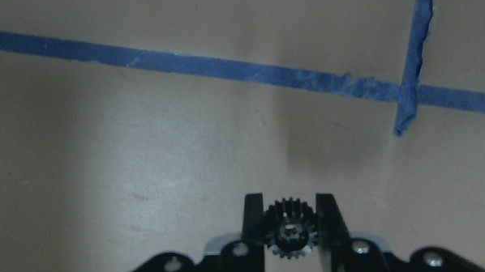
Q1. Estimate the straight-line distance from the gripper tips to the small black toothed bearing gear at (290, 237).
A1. around 1.1 cm

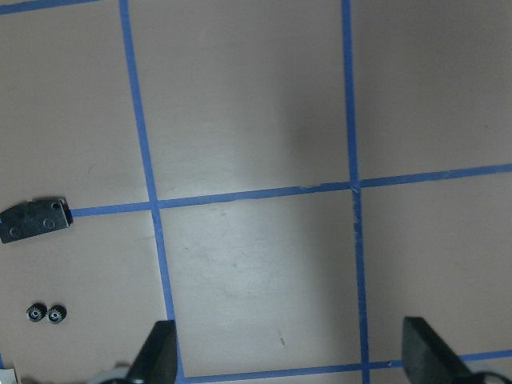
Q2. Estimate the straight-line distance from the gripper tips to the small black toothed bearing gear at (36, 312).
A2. around 44.2 cm

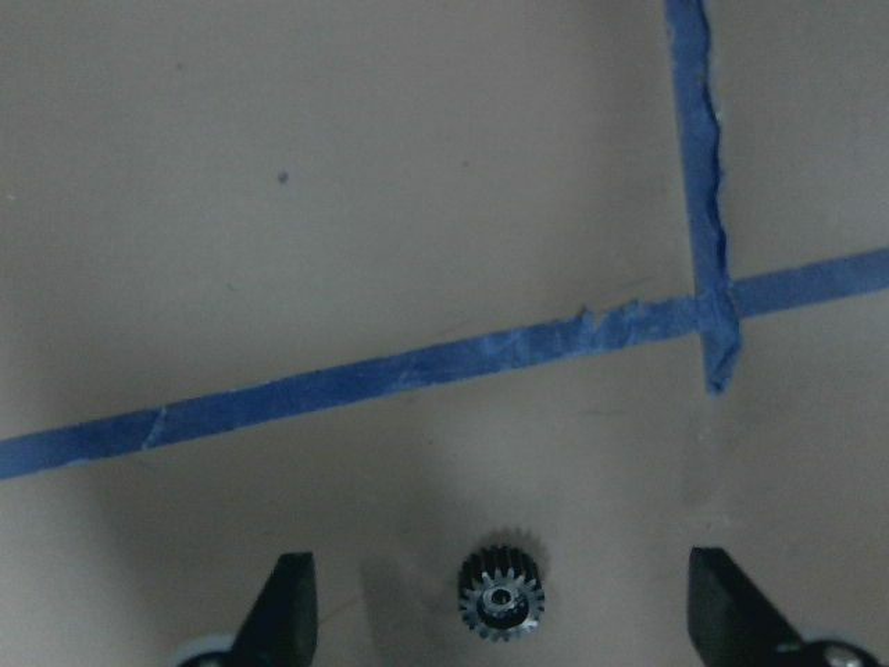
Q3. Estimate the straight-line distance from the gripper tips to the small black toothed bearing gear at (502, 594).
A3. around 1.3 cm

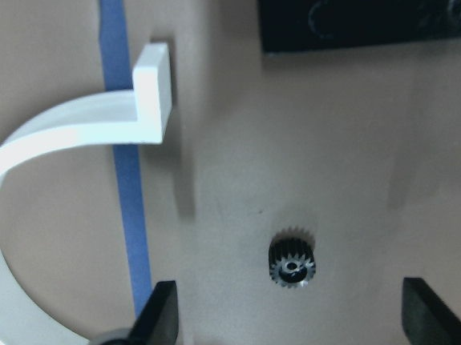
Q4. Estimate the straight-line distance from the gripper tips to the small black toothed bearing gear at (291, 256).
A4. around 1.4 cm

